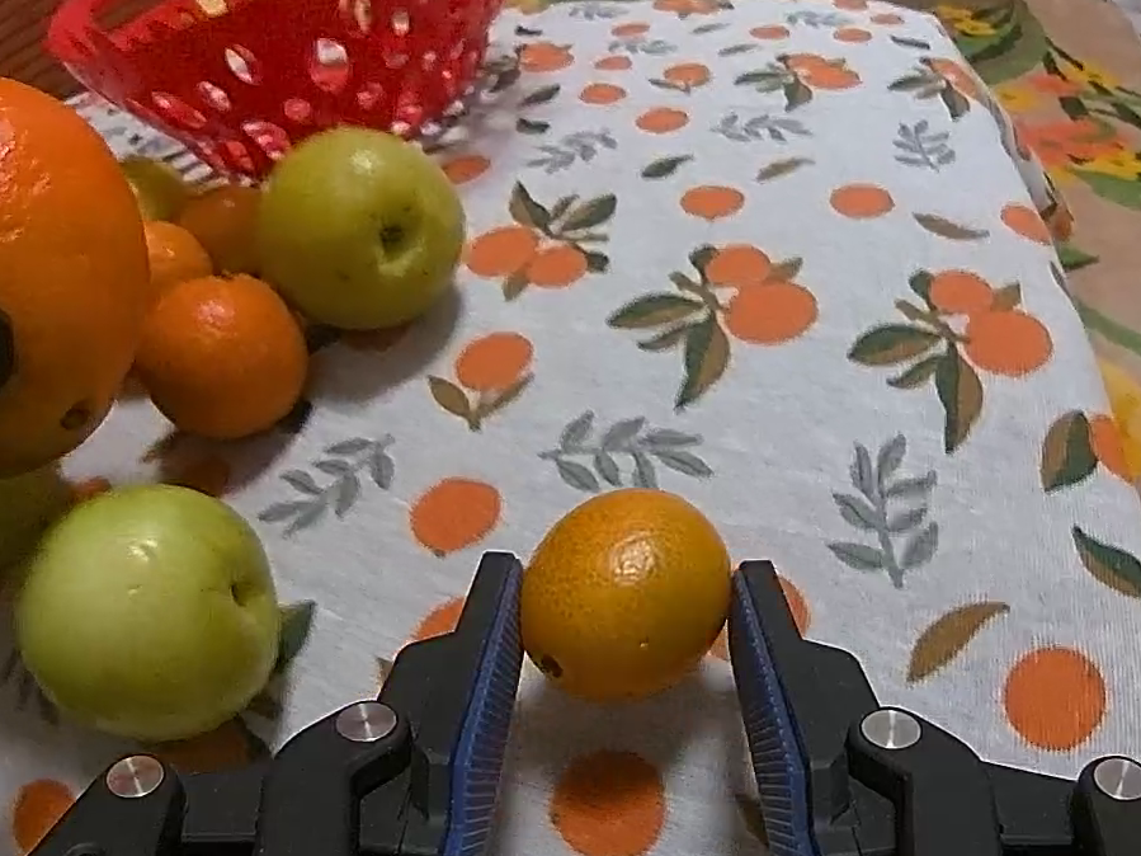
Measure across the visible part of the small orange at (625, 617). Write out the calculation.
True size ≈ 3.3 cm
Endpoints: (625, 489), (625, 700)
Size in pixels = 700 − 489 = 211 px
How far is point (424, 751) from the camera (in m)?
0.076
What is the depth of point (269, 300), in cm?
18.4
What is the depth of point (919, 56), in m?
0.329
